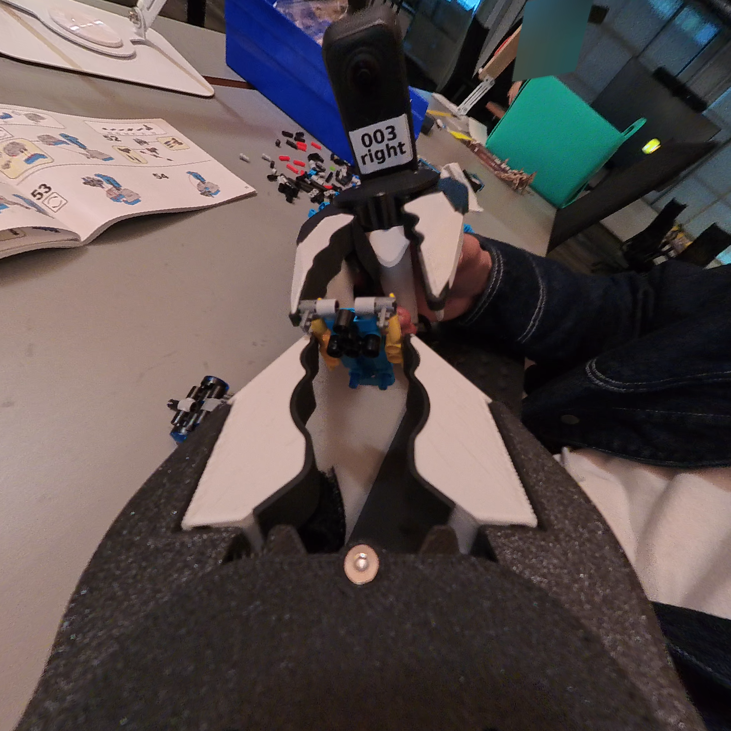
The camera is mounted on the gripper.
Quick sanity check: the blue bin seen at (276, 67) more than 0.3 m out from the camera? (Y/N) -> Y
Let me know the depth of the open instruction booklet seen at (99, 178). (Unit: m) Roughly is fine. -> 0.23
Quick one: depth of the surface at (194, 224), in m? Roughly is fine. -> 0.27
